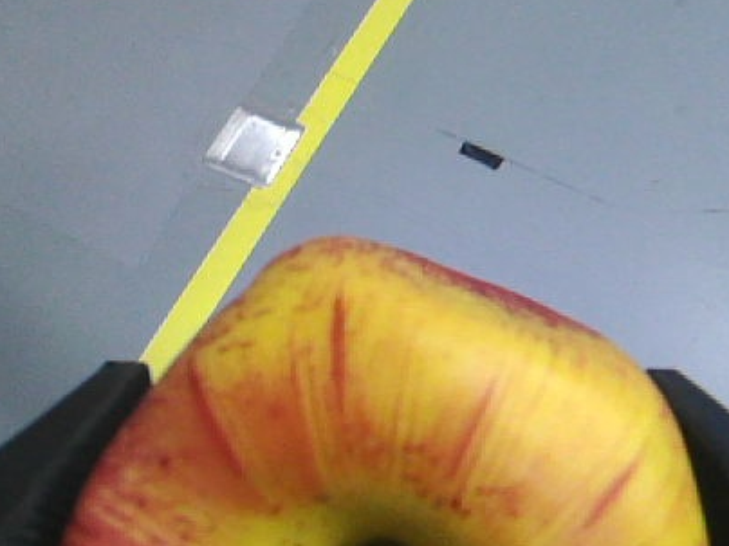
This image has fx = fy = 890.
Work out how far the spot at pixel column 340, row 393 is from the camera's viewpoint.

91 mm

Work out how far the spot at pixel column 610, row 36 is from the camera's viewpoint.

1261 mm

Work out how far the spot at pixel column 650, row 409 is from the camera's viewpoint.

99 mm

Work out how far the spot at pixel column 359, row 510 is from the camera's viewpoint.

93 mm

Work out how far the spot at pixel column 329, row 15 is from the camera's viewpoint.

1363 mm

